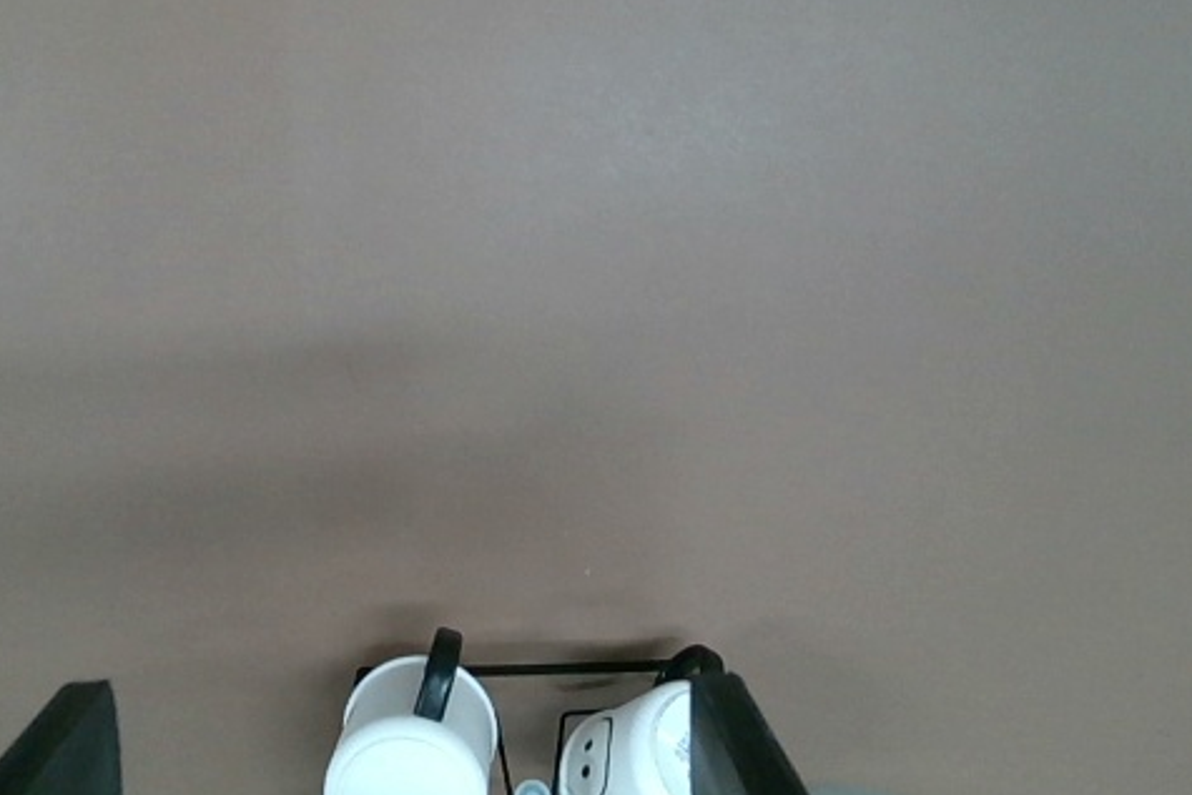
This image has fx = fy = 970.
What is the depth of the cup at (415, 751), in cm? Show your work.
True size ≈ 8.4 cm
Opposite edges: (339, 739), (490, 764)
Apparent size = √((490 − 339)² + (764 − 739)²) = 153 px
Distance = focal length × true size ÷ apparent size = 970 × 8.4 ÷ 153 = 53.3 cm
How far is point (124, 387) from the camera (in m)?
0.630
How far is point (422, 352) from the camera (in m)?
0.620
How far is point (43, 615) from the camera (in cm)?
65.2
